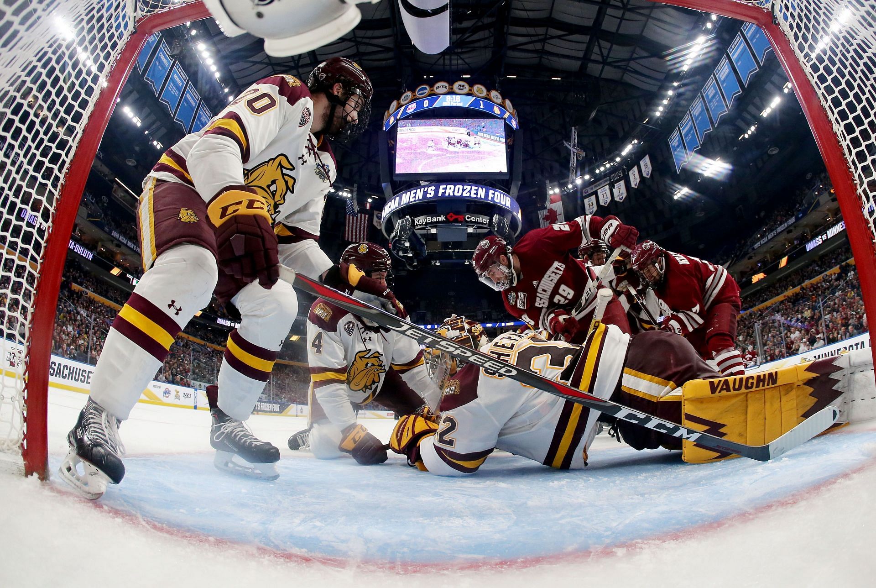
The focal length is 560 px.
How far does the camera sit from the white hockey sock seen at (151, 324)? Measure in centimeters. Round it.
141 centimeters
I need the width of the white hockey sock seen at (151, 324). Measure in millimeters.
150 millimeters
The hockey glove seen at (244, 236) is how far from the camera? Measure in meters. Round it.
1.41 meters
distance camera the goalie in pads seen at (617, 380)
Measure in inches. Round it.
76 inches
